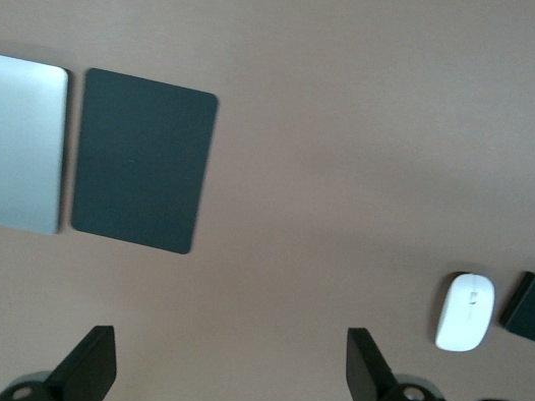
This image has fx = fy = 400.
To bring the tool in line with the white mouse at x=466, y=318, nudge it right.
The along-axis distance from the fingertips to the white mouse at x=466, y=318 works out to 32.7 centimetres.
